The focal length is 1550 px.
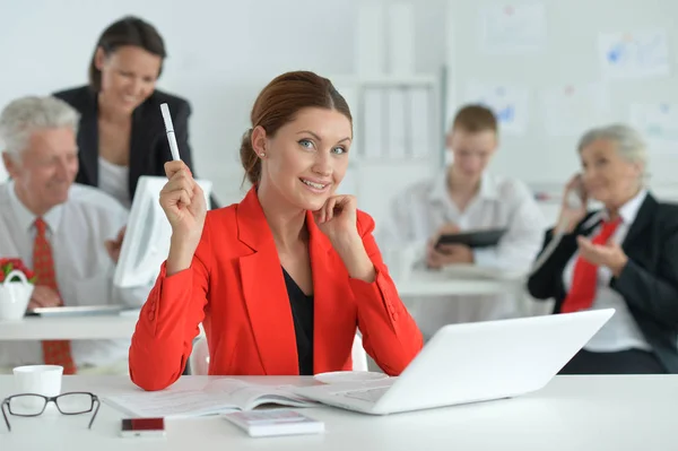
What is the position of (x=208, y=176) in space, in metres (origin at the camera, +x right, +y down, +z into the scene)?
(-0.71, -0.26, 8.40)

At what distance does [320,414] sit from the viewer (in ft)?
7.26

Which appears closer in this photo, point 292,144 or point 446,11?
point 292,144

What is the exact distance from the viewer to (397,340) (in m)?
2.87

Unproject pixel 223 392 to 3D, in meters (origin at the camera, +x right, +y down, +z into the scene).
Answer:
(-0.18, 0.26, 2.44)

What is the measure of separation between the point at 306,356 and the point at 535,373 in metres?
0.70

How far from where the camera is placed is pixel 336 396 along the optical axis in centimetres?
230

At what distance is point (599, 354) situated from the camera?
5.12 meters

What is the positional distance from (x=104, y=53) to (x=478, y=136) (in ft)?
5.77

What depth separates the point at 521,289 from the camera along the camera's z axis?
5.94m

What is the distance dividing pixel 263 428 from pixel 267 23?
6611 millimetres

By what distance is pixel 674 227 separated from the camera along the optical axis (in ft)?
16.6

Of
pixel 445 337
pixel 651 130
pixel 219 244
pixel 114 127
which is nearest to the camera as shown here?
pixel 445 337

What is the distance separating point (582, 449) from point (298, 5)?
675 cm

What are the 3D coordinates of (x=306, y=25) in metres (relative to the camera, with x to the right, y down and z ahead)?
(-0.18, -1.09, 8.45)

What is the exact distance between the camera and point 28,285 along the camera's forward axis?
4.26 metres

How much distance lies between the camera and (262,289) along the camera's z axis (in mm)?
2933

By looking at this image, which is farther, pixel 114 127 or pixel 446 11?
pixel 446 11

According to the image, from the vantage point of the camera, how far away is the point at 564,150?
829 centimetres

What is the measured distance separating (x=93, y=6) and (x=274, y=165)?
224 inches

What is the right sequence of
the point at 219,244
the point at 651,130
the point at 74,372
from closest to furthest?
the point at 219,244
the point at 74,372
the point at 651,130

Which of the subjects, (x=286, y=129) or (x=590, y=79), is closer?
(x=286, y=129)

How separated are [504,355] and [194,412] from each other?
45 cm
